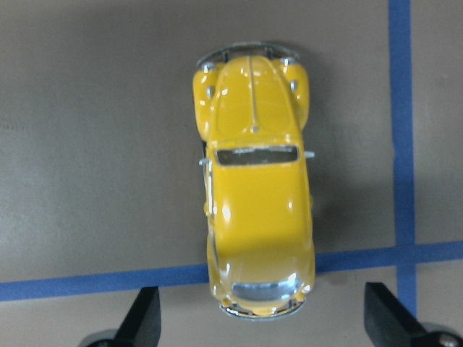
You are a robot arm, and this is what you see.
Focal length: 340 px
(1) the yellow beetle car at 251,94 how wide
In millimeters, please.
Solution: That'd be about 42 mm.
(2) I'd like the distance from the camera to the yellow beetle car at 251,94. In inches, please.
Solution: Roughly 5.1 in.
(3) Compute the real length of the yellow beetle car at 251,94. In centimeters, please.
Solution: Roughly 12.4 cm at its longest.
